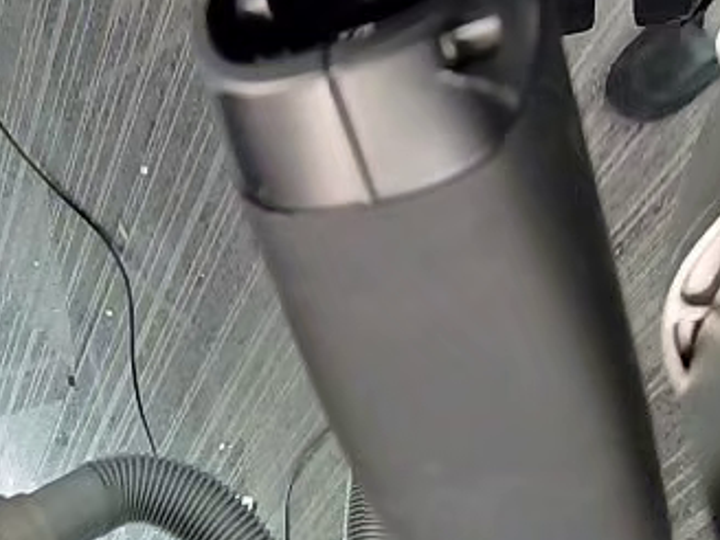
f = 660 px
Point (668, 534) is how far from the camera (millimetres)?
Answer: 76 millimeters
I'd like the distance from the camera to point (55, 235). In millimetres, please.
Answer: 904 millimeters
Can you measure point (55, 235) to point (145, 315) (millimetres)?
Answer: 166 millimeters
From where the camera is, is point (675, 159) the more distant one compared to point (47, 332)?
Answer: no
